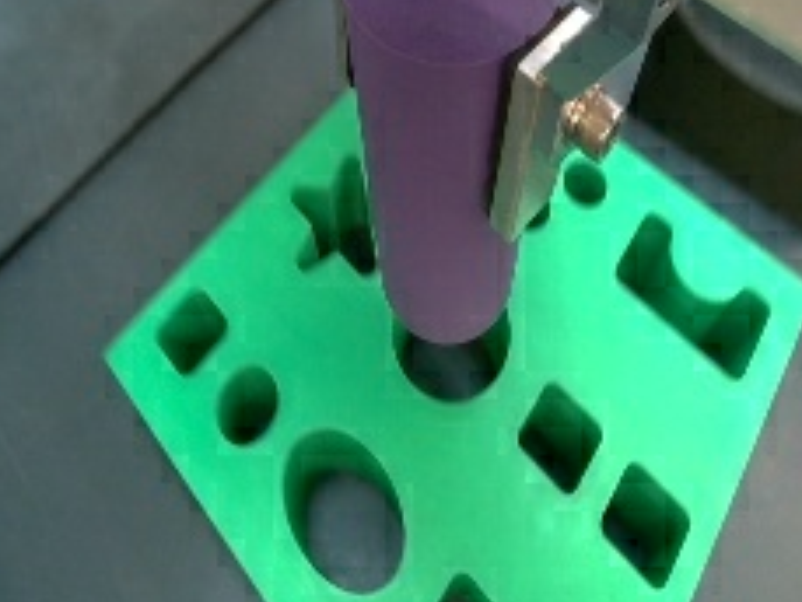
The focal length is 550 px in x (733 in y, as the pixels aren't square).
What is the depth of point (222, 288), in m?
0.257
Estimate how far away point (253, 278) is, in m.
0.259
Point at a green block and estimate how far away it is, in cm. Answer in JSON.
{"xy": [579, 502], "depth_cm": 21.2}
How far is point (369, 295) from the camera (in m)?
0.253
